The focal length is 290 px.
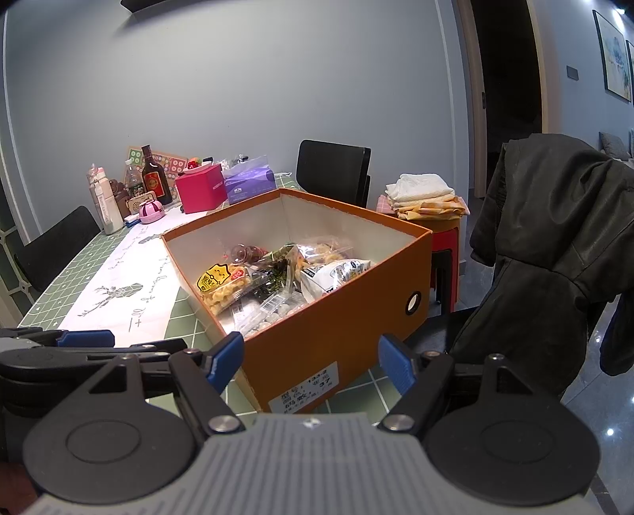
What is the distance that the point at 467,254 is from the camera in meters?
1.687

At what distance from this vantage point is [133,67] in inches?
31.51

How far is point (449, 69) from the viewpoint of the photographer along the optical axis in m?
1.031

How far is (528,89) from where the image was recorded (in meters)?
1.515

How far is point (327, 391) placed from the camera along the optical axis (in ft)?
0.836

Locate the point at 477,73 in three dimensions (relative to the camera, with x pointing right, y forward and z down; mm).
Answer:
(1500, 1972, -1779)

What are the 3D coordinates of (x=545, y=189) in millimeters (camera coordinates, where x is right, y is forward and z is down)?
(421, 401, -140)

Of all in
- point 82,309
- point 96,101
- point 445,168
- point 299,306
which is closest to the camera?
point 299,306

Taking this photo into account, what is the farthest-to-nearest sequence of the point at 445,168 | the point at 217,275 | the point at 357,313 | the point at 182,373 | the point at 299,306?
the point at 445,168
the point at 217,275
the point at 299,306
the point at 357,313
the point at 182,373

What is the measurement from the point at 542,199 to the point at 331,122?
891mm

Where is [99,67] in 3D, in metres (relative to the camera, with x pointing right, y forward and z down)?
(-0.869, 0.747, -0.811)

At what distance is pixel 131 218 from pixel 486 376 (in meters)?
1.105

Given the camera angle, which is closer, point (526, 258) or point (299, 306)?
point (299, 306)

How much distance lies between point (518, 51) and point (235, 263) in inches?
98.74

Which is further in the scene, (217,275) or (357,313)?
(217,275)

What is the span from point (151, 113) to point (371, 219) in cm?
105.6

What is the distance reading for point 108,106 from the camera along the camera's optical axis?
2.786 ft

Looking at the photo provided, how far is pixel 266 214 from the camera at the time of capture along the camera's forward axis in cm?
48.8

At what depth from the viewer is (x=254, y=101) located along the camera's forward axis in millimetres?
991

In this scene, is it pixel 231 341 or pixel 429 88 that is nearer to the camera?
pixel 231 341

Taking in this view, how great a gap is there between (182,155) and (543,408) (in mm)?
1235

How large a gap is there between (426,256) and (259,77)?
102.4 centimetres

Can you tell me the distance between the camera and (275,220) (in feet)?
1.649
